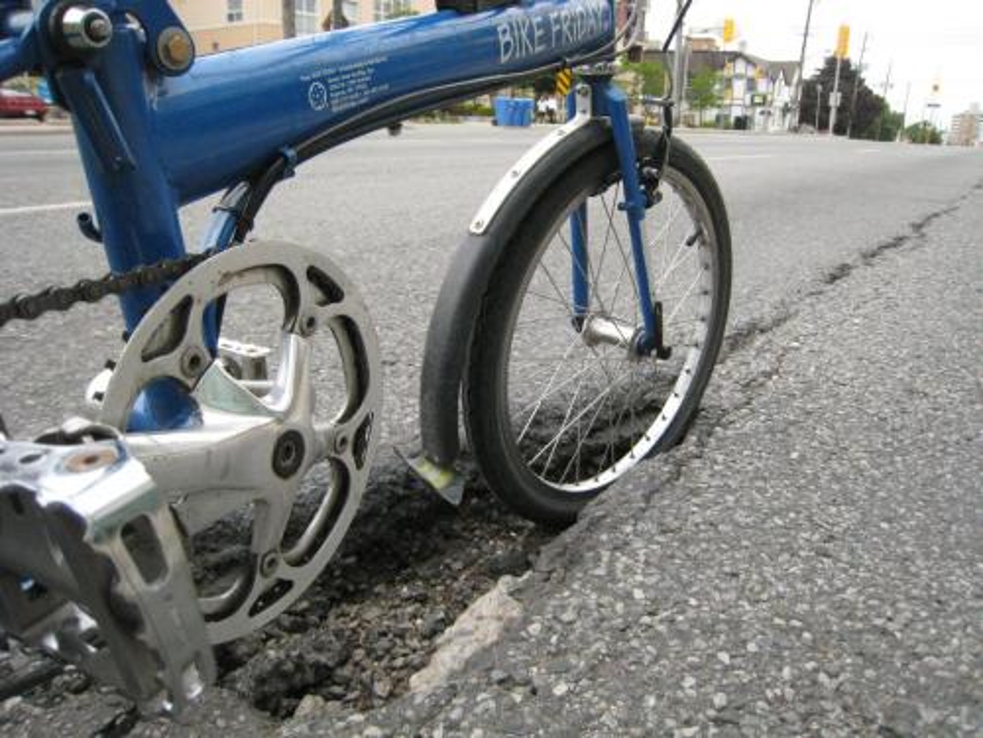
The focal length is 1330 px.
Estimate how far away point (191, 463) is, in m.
1.378
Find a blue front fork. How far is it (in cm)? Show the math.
Location: (630, 205)
Edges: (606, 79), (639, 349)
Span in pixels = √((639 - 606)² + (349 - 79)²) = 272 px
Physical span ≈ 29.3 cm
Distance = focal length × physical span / span in pixels = 1330 × 29.3 / 272 = 143.3 cm
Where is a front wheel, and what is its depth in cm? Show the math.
Location: (586, 349)
Edges: (516, 510), (681, 144)
Span in pixels = √((681 - 516)² + (510 - 144)²) = 401 px
Physical span ≈ 44.7 cm
Distance = focal length × physical span / span in pixels = 1330 × 44.7 / 401 = 148.3 cm
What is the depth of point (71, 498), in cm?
135.2
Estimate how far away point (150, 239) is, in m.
1.390
